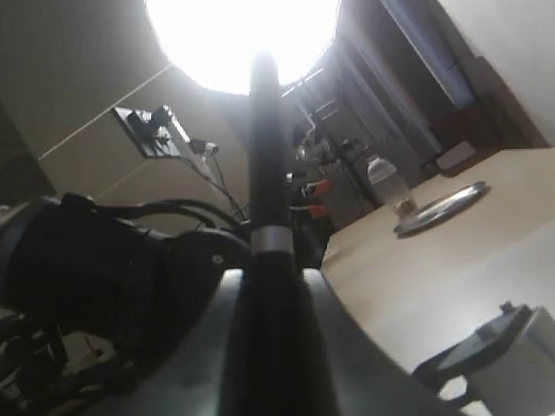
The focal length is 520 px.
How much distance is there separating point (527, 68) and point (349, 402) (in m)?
1.732

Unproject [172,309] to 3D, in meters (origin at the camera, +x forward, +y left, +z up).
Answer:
(0.242, 0.048, -0.046)

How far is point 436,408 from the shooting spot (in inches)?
2.73

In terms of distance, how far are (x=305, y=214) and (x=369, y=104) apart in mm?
3029

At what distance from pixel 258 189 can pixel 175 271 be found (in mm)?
134

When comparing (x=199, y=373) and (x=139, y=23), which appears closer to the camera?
(x=199, y=373)

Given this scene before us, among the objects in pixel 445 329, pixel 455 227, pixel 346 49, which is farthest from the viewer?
pixel 346 49

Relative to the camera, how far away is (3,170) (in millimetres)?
3465

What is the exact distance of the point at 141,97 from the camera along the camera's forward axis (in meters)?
3.002

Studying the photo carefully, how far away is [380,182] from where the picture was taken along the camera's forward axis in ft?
5.370

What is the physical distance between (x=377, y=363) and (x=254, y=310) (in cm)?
3.1

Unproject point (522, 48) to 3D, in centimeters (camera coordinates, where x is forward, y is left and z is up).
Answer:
(150.6, -70.1, 45.9)

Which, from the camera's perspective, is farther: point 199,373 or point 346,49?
point 346,49

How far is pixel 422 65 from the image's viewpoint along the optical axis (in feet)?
10.389

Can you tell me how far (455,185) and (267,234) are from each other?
1.679m

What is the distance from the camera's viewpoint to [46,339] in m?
1.349

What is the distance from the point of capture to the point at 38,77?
3033mm

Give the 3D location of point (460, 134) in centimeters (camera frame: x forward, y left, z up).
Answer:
(305.7, -105.9, 42.7)

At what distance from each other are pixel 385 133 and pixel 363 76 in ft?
1.535

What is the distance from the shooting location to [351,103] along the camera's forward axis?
4.092 metres

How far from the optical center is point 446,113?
314.5 centimetres

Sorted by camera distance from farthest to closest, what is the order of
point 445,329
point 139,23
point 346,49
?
point 346,49 > point 139,23 > point 445,329

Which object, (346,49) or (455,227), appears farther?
(346,49)
